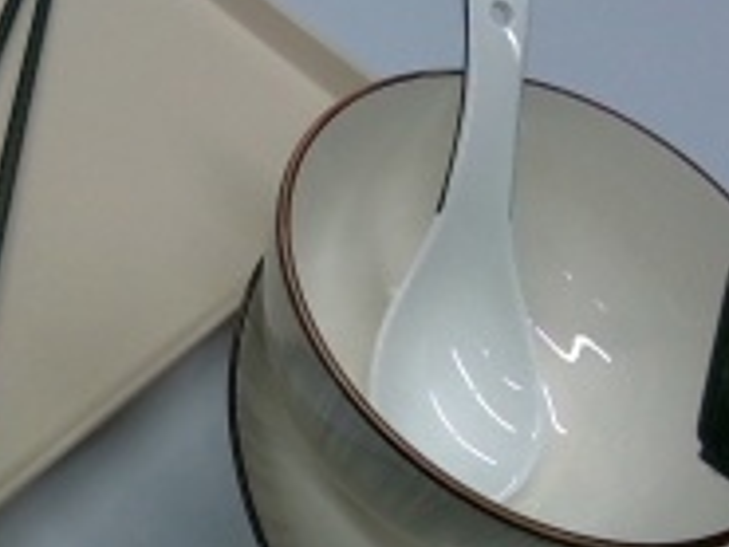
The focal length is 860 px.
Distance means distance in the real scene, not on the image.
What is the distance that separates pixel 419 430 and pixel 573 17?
237 millimetres

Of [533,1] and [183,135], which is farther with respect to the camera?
[533,1]

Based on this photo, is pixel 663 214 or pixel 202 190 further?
pixel 202 190

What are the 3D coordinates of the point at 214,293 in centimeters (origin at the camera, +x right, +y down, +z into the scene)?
(-4.2, 0.6, 23.8)

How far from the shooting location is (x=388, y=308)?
0.211m

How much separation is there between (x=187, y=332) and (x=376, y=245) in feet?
0.183

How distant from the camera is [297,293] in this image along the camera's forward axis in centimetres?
16.1

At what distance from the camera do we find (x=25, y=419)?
0.654 ft

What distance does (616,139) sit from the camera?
0.731ft

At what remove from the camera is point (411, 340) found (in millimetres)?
211

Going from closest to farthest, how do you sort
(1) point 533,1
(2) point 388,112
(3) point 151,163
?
(2) point 388,112 → (3) point 151,163 → (1) point 533,1

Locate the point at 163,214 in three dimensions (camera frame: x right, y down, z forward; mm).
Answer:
(-59, -17, 247)

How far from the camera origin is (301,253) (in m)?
0.205

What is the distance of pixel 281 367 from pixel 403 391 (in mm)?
43

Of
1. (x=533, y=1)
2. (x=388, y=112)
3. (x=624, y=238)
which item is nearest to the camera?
(x=388, y=112)

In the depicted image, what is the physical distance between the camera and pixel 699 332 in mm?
219

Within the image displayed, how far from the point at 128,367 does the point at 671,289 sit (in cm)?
13.6

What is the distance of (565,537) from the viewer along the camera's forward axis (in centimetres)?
15.2

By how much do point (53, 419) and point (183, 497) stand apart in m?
0.037

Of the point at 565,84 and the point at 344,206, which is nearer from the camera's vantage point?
the point at 344,206

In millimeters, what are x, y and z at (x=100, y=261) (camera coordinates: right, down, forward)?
(-74, -3, 231)

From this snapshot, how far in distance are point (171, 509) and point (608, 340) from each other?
4.71 inches

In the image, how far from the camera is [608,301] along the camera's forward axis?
0.237 meters
